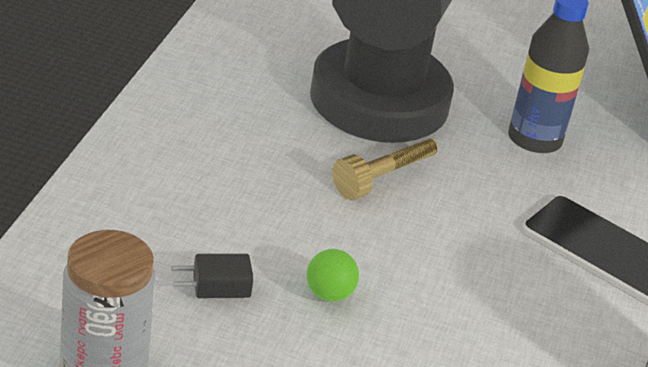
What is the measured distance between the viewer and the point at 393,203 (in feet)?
4.480

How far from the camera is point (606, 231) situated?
136.2 centimetres

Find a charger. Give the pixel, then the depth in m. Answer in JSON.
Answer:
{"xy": [219, 275], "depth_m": 1.222}

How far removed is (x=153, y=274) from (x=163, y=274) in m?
0.146

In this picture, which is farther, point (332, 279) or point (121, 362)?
point (332, 279)

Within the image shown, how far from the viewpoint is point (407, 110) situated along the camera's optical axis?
55.98 inches

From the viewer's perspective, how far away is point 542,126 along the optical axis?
1.439 meters

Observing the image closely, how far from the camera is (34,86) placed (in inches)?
104.45

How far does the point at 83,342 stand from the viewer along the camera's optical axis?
3.604 feet

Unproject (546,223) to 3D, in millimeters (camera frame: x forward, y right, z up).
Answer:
(1359, 197, -35)

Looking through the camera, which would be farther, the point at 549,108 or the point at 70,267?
the point at 549,108

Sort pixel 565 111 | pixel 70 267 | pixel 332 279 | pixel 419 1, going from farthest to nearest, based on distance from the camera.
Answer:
pixel 565 111 > pixel 419 1 > pixel 332 279 > pixel 70 267

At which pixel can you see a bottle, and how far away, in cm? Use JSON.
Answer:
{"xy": [551, 79], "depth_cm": 140.7}

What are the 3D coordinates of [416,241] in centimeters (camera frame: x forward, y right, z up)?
(132.8, 7.9, -5.0)

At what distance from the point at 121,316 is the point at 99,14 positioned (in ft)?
6.056

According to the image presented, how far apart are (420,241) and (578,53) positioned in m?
0.233

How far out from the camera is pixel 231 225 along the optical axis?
131.2 centimetres

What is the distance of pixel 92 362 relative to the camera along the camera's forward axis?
110.7 cm

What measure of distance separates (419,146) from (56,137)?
50.05 inches
